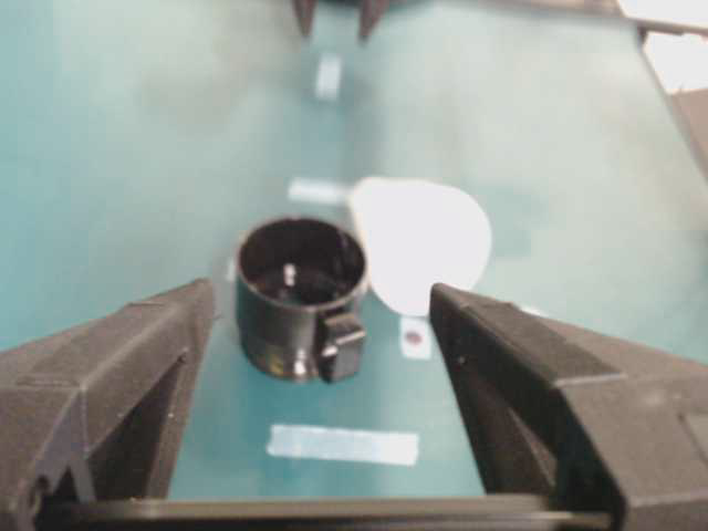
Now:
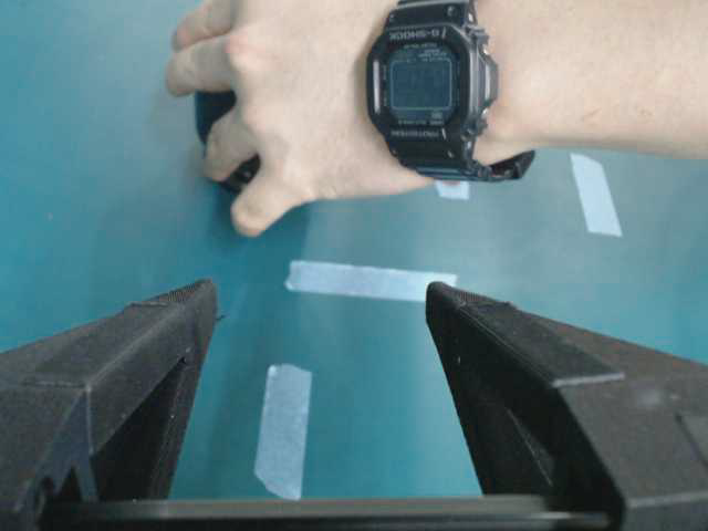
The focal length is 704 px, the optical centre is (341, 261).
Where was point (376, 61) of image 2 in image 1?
moved
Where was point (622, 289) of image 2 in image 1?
hidden
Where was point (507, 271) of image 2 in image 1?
[461, 430]
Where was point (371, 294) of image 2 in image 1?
[341, 456]
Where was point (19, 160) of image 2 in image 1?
[34, 331]
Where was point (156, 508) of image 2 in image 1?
on the gripper
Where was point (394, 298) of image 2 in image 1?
[362, 459]
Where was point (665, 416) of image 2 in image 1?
on the gripper
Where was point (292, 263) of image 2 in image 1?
[273, 428]
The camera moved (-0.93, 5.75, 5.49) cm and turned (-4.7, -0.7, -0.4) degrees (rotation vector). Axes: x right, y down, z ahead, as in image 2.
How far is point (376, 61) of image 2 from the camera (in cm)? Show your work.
Same point in image 1: it moved, so can't triangulate
Estimated depth ≈ 22.8 cm
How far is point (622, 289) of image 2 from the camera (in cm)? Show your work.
Same point in image 1: hidden, so can't triangulate
Estimated depth ≈ 34.3 cm
